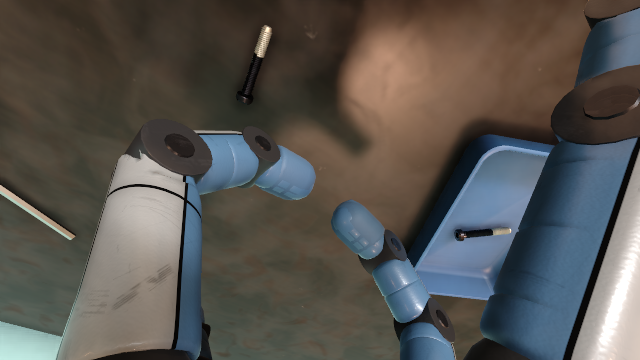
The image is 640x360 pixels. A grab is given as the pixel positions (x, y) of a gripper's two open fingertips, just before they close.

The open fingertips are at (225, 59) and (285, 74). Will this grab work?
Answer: Yes

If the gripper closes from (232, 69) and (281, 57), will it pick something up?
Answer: No

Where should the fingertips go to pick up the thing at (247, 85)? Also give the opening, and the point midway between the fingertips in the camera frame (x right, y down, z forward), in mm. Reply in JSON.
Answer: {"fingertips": [[213, 48], [293, 89]], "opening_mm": 49, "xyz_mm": [-37, -64, 169]}

